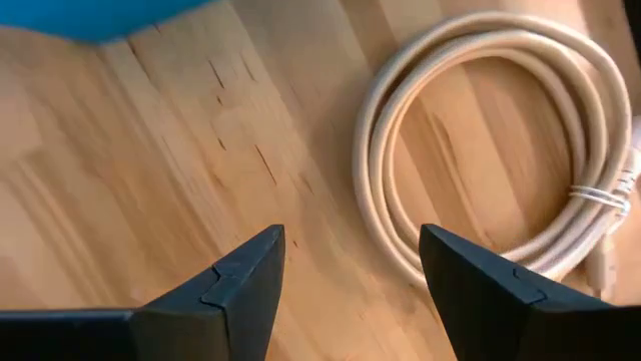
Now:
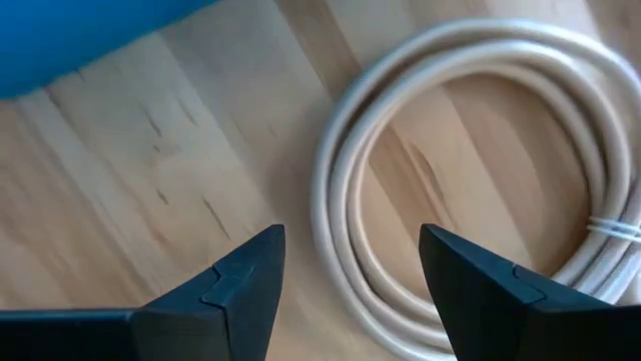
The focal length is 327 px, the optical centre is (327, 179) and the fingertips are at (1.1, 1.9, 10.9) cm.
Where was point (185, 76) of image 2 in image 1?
[249, 38]
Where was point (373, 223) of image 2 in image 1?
[398, 179]
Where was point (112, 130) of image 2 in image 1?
[182, 81]
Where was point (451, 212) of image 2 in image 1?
[460, 172]
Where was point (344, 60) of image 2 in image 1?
[384, 38]
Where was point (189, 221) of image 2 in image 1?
[242, 166]
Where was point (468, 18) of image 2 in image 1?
[484, 10]
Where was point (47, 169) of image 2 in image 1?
[123, 112]
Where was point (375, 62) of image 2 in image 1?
[409, 43]
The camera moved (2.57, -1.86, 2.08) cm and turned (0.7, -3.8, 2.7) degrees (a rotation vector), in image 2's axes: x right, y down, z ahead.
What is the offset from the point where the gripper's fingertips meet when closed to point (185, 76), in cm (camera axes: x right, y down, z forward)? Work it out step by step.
In image 1: (249, 38)
Lens distortion: small
Corrected for the turn = (249, 38) rotated by (-0.7, 3.8, -2.7) degrees = (266, 48)
Shift in x = 266 − 185 = 81 px
Pixels from centre = 266 − 327 = -61 px
Depth = (focal length × move right − pixels from centre × move ahead) ÷ shift = (327 × 2.57 − (-61) × 2.08) ÷ 81 = (840.39 − (-126.88)) ÷ 81 = 967.27 ÷ 81 = 11.9 cm
Right of the camera = (x − centre x) × depth ÷ focal length = (185 − 327) × 11.9 ÷ 327 = -5.2 cm
Down from the camera = (y − centre y) × depth ÷ focal length = (76 − 179) × 11.9 ÷ 327 = -3.7 cm
From the fingertips = (right, down, depth) − fingertips = (-5.2, -3.7, 11.9) − (1.1, 1.9, 10.9) = (-6.3, -5.6, 1.0) cm
Between the fingers? no
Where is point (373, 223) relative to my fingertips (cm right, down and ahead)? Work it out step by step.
In image 1: (398, 179)
Lens distortion: small
Corrected for the turn = (398, 179) rotated by (-0.7, 3.8, -2.7) degrees = (421, 179)
Shift in x = 421 − 373 = 48 px
Pixels from centre = 421 − 327 = 94 px
Depth = (focal length × move right − pixels from centre × move ahead) ÷ shift = (327 × 2.57 − 94 × 2.08) ÷ 48 = (840.39 − 195.52) ÷ 48 = 644.87 ÷ 48 = 13.4 cm
Right of the camera = (x − centre x) × depth ÷ focal length = (373 − 327) × 13.4 ÷ 327 = 1.9 cm
Down from the camera = (y − centre y) × depth ÷ focal length = (223 − 179) × 13.4 ÷ 327 = 1.8 cm
From the fingertips = (right, down, depth) − fingertips = (1.9, 1.8, 13.4) − (1.1, 1.9, 10.9) = (0.8, -0.1, 2.5) cm
Between the fingers? no
